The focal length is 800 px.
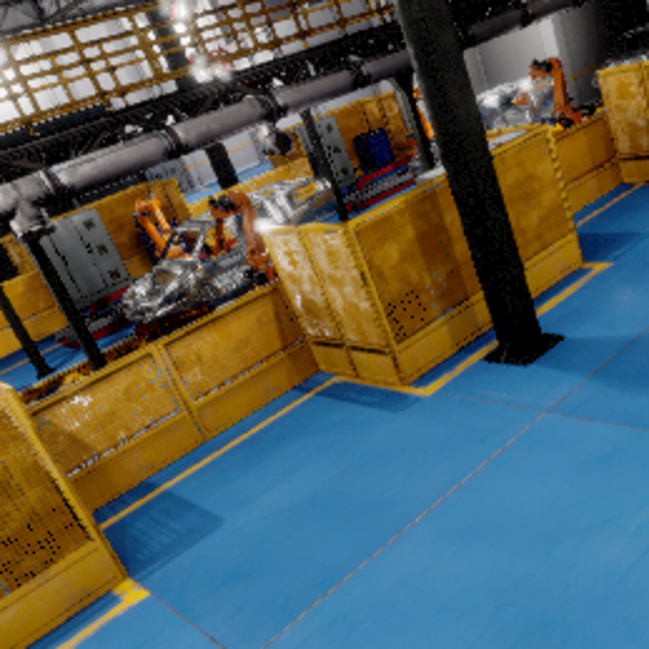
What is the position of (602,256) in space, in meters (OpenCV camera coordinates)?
(4.46, -1.08, 12.31)

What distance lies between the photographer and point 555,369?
9.31 metres

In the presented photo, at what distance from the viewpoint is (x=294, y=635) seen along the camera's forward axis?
6.67 m

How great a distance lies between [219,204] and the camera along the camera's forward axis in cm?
1469

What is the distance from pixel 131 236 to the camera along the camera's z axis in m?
24.2

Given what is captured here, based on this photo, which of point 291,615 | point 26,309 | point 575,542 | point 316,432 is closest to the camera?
point 575,542

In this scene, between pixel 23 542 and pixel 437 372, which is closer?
pixel 23 542

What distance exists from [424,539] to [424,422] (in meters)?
2.34

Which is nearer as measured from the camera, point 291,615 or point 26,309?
point 291,615

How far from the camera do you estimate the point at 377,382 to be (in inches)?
433

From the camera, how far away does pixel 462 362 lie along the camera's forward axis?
10547mm

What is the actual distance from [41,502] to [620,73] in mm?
12425

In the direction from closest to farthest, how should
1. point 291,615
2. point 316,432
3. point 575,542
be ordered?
point 575,542 → point 291,615 → point 316,432

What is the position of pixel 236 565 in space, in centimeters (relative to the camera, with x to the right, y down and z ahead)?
(-81, 239, 806)

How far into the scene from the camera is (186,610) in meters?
7.67

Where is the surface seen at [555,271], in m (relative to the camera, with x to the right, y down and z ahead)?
(3.58, -0.80, 12.01)

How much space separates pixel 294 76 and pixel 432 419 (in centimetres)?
873

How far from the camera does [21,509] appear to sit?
8151 mm

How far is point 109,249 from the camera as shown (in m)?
23.2

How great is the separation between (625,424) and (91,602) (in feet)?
18.5

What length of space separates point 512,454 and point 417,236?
12.0 feet

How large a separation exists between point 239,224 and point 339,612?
503 inches

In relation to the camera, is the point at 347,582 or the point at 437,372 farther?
the point at 437,372
